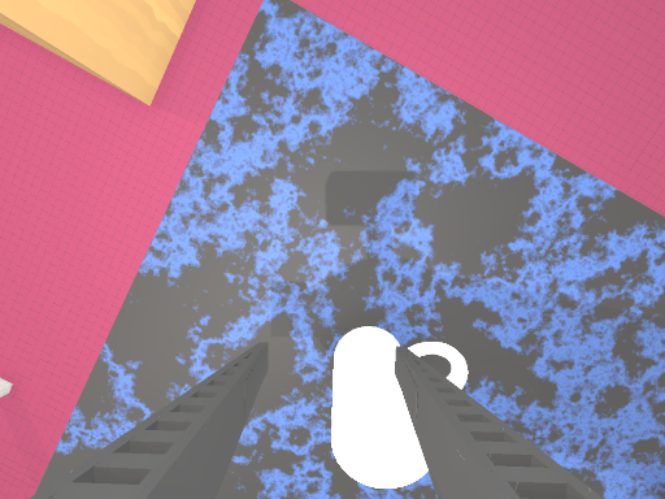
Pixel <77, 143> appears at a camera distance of 36 in.
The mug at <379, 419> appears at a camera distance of 8 in.
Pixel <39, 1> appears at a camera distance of 21 in.
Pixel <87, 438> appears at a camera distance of 10 in.
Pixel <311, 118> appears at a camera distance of 8 in.
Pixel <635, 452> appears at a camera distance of 9 in.
